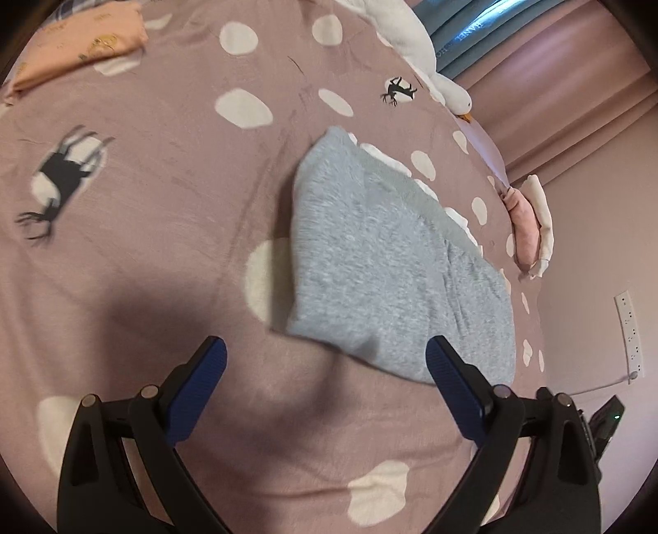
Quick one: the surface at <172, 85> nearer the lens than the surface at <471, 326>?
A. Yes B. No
A.
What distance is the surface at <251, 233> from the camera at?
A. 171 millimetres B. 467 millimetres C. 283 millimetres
A.
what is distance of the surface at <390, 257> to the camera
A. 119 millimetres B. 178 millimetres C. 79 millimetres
B.
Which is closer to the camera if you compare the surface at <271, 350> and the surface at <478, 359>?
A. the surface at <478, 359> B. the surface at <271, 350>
B.
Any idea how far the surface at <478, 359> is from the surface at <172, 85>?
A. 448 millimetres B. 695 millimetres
A.
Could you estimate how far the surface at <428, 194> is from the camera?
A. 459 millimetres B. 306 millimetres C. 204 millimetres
B.
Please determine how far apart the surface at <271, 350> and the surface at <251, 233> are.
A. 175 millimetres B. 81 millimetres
B.
